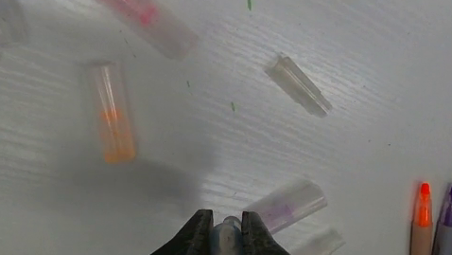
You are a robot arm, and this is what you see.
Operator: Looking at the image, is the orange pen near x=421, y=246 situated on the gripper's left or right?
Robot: right
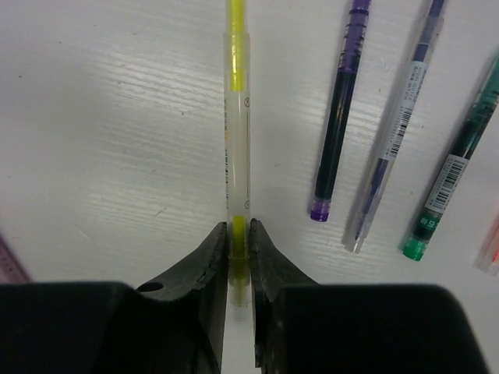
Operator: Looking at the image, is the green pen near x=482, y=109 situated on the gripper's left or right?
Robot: right
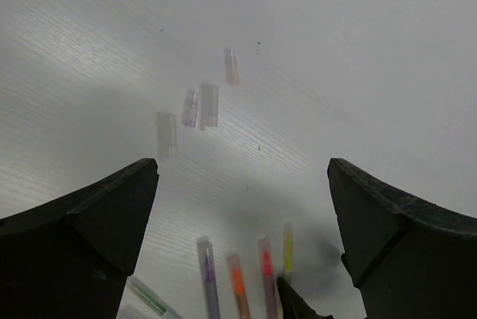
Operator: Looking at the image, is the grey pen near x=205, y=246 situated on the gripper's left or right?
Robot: left
